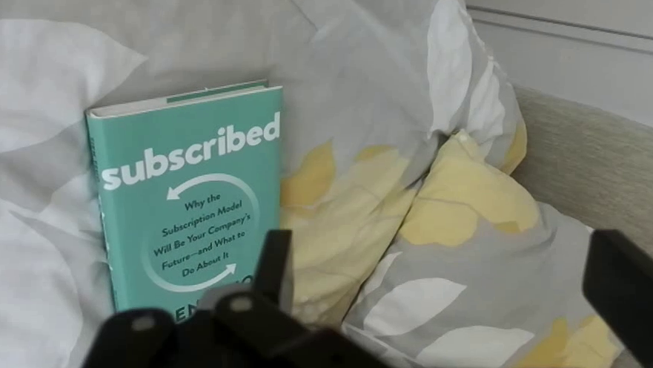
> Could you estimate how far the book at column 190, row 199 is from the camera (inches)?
about 18.0 in
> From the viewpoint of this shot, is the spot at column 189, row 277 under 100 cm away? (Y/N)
Y
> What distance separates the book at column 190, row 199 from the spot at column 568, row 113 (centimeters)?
about 74.4 cm
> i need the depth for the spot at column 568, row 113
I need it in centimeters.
about 95.2 cm
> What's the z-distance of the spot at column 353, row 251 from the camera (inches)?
about 25.3 in
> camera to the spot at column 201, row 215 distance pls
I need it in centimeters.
about 47.1 cm
